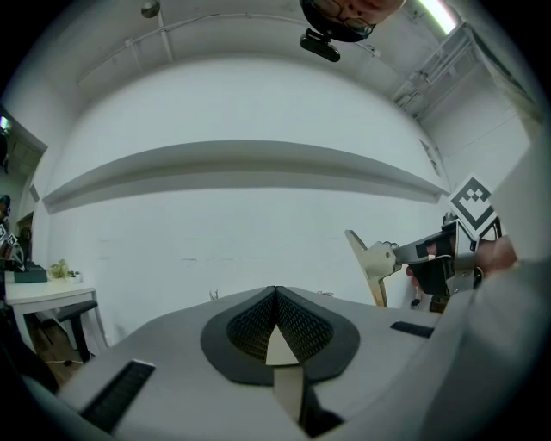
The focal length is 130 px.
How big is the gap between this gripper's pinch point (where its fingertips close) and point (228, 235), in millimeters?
530

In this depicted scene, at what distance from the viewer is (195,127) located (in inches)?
19.58

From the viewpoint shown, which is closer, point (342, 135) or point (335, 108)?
point (342, 135)

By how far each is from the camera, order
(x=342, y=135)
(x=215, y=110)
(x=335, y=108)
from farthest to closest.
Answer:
1. (x=335, y=108)
2. (x=342, y=135)
3. (x=215, y=110)

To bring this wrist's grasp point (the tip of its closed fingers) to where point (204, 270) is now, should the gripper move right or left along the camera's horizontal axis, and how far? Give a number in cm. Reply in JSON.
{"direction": "left", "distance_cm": 33.4}

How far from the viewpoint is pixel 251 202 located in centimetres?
63.7

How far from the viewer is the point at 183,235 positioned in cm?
55.3

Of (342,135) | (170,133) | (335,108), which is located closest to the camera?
(170,133)

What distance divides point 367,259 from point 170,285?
777mm

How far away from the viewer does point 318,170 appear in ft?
2.444

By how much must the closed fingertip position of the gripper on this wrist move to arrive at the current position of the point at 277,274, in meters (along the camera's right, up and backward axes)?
(0.005, -0.198, -0.479)

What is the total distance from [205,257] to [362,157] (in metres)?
1.012

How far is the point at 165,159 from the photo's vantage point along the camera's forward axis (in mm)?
537

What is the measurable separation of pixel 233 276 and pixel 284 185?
52.5 cm

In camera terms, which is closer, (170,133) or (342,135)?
(170,133)

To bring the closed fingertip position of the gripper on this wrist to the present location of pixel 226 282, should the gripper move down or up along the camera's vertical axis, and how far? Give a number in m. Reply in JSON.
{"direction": "down", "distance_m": 0.231}

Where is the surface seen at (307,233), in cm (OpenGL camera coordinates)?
(16.8, -6.5, -65.0)

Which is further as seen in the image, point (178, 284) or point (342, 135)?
point (342, 135)

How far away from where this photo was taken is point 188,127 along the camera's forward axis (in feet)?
1.611

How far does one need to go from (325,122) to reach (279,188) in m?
0.499

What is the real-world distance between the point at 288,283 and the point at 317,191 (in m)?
0.516

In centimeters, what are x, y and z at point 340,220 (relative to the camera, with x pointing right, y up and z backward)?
(37.6, 0.7, -70.0)

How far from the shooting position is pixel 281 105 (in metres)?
0.611

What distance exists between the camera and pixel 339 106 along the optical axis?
724 millimetres

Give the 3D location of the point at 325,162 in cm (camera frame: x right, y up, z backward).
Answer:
(30.5, 35.4, -71.2)

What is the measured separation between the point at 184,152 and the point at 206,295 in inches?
27.44

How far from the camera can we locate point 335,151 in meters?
0.607
